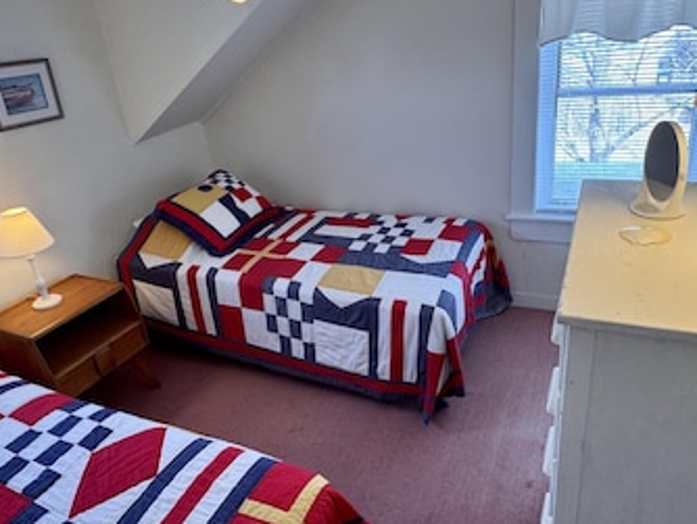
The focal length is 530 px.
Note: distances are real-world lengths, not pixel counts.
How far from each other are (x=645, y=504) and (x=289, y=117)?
2669mm

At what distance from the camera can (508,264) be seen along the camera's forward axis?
9.97 ft

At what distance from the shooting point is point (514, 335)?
9.35 ft

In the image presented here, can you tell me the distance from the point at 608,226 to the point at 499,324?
5.67 ft

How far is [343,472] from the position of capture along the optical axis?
83.9 inches

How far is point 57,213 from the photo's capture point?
2.62 m

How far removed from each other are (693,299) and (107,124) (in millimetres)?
2772

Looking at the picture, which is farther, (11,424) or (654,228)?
(11,424)

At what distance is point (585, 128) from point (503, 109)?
41 cm

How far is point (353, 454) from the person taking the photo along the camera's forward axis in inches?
86.9

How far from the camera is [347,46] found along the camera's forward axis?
2.86 metres

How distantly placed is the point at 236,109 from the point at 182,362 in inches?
60.9

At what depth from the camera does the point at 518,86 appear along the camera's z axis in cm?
260

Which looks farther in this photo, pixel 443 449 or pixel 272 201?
pixel 272 201

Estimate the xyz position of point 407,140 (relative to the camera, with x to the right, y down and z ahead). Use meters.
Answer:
(0.33, -0.69, 2.96)

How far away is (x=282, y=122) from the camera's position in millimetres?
3202

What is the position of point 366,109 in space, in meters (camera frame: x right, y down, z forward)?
(0.10, -0.87, 2.98)

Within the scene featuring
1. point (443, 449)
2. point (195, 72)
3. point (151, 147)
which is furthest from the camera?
point (151, 147)

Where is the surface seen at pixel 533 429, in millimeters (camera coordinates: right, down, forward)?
(769, 689, 2244)

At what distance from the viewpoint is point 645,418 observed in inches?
39.5

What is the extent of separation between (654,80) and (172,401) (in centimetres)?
272

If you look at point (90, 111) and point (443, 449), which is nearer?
point (443, 449)

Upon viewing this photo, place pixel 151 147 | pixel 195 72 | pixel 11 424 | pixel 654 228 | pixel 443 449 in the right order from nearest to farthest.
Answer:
pixel 654 228 < pixel 11 424 < pixel 443 449 < pixel 195 72 < pixel 151 147
